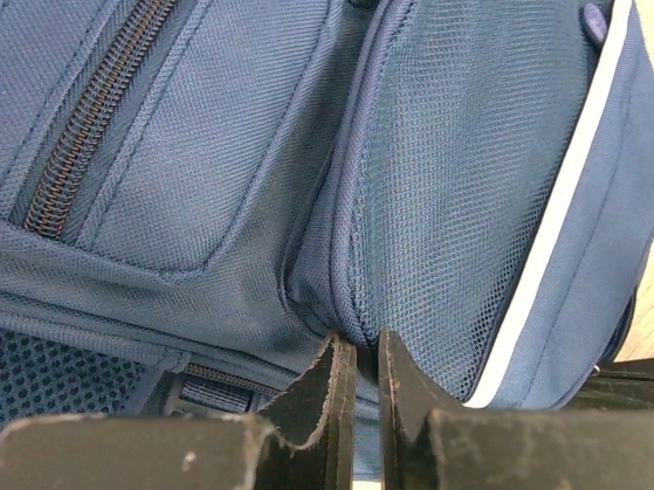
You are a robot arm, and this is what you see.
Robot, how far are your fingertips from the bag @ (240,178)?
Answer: 6.2 cm
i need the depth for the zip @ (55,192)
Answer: 10.9 cm
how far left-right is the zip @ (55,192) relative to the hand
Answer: Left by 7.4 cm
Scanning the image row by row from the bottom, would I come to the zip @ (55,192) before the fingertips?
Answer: No
